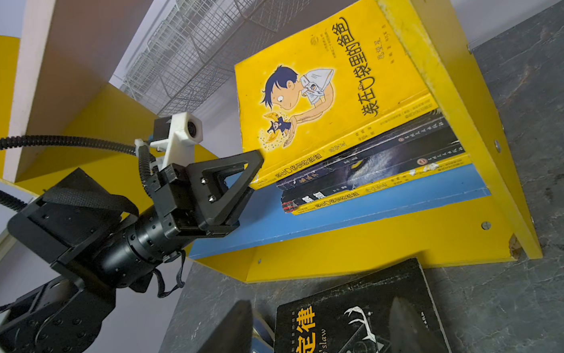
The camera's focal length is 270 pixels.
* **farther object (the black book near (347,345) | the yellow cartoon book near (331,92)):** black book
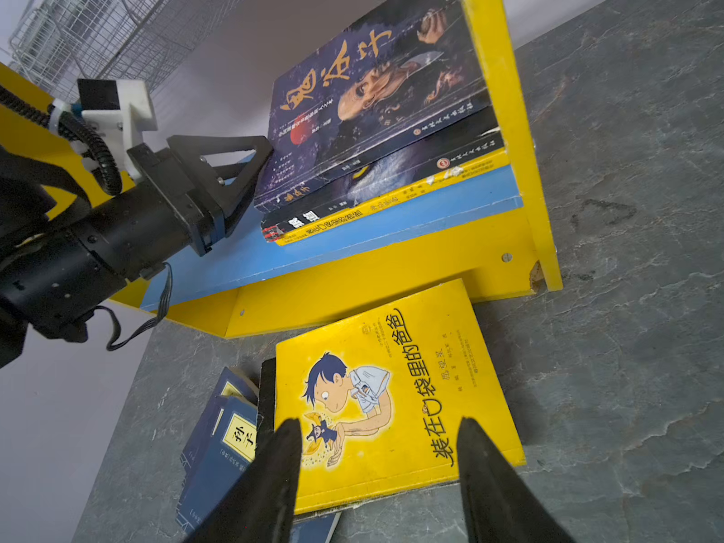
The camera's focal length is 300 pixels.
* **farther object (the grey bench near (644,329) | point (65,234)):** grey bench near (644,329)
